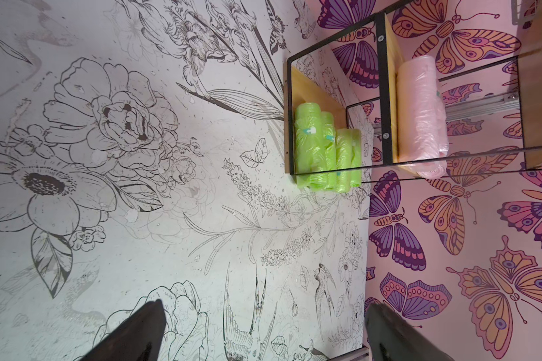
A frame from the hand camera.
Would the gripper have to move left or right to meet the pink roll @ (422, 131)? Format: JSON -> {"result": "right"}
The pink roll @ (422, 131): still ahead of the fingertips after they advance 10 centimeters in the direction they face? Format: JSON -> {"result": true}
